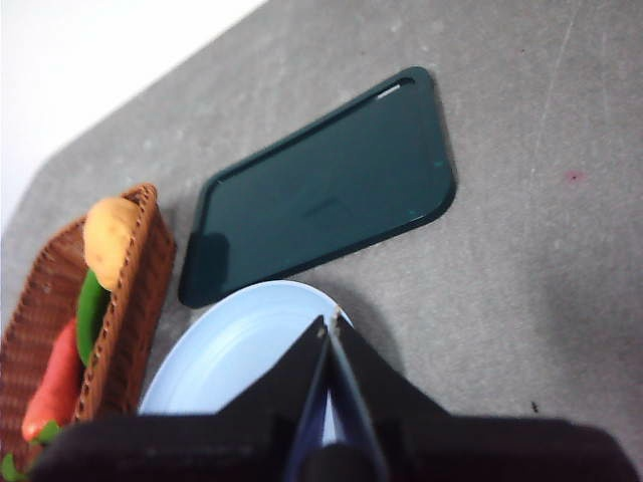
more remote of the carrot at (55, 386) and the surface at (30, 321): the surface at (30, 321)
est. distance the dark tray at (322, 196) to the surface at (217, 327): 13.4 centimetres
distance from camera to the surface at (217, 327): 35.6 centimetres
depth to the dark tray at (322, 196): 37.4 centimetres
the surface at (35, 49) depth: 76.4 centimetres
